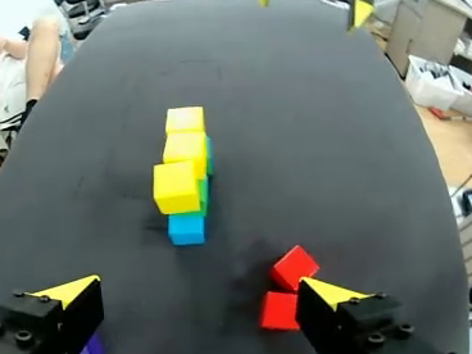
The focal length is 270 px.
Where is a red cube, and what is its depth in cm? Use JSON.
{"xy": [295, 266], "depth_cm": 21.5}
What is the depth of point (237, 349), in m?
0.21
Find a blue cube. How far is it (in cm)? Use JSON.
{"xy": [187, 227], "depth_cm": 24.4}
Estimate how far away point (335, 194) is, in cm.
27.8
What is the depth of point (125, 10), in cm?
63.9
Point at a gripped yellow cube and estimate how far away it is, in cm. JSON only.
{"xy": [187, 118], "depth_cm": 23.5}
